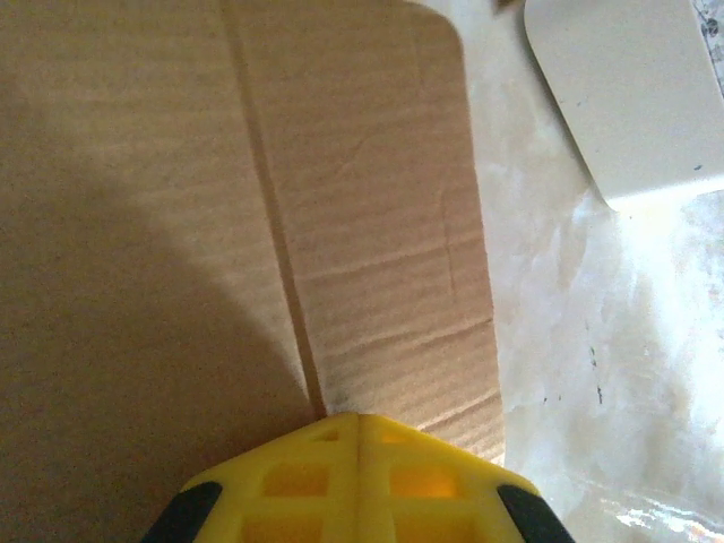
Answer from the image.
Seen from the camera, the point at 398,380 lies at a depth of 108mm.
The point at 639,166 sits 146mm from the camera.
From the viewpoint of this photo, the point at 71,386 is 70mm away.
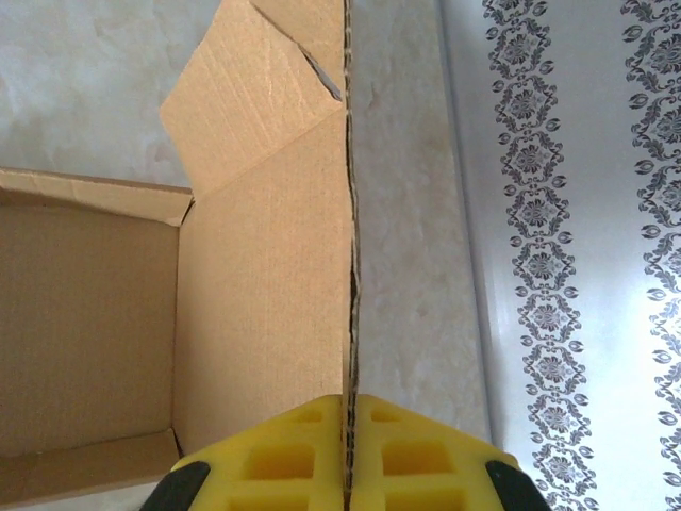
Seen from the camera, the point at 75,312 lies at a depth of 223mm.
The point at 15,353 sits 207mm from the camera.
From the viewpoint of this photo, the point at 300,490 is 58mm away.
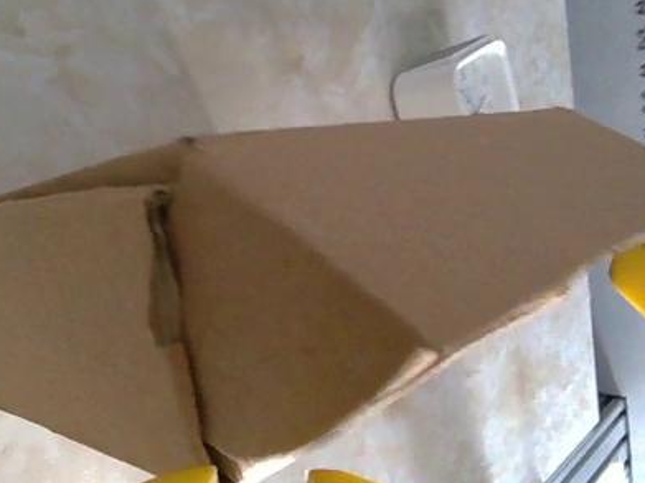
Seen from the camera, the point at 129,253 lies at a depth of 106mm.
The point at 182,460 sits 115mm from the camera.
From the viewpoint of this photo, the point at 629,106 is 678mm away.
